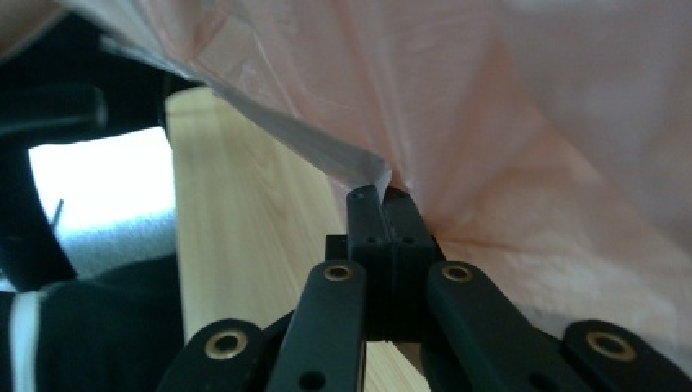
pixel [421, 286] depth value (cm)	7.9
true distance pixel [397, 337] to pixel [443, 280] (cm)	2.1
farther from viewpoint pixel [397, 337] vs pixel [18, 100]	pixel [18, 100]
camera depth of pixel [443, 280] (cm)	6.9
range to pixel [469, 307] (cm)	6.1
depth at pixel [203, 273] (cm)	30.1
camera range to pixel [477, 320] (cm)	5.7
